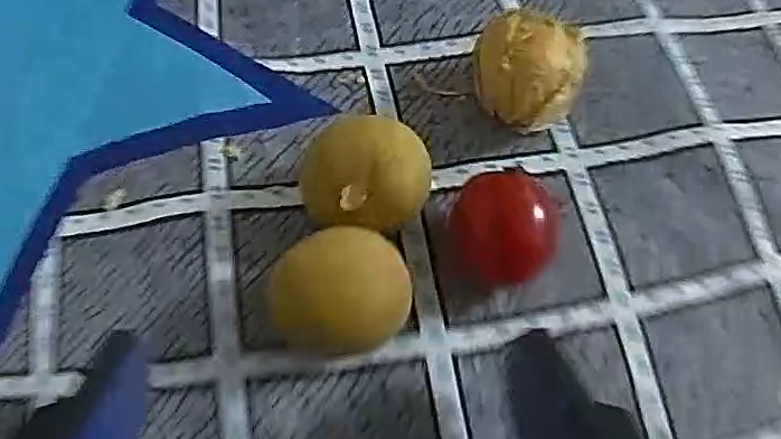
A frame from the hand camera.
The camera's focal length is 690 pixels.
With pixel x growing to the right, is the x of the red tomato at 501,220 minus the x of the yellow round fruit at 340,291 positive or negative?
A) negative
B) positive
Answer: B
If a push sent the yellow round fruit at 340,291 sliding toward the red tomato at 501,220, which direction would it head from the camera's viewpoint, right or left?
A) left
B) right
Answer: B
